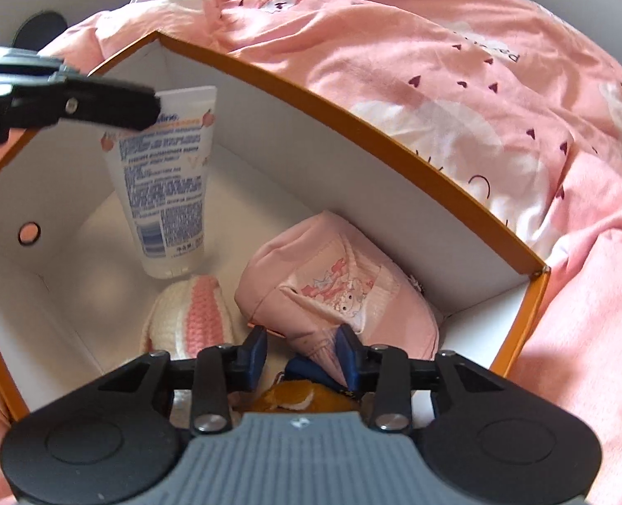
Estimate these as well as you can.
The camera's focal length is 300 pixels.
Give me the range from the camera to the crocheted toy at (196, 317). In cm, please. 15.5
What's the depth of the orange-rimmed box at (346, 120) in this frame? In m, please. 0.138
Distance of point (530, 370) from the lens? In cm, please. 14.1
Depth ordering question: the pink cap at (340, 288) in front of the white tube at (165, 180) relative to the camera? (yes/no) no
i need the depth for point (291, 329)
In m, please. 0.178
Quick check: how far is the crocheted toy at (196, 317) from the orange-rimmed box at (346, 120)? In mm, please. 126
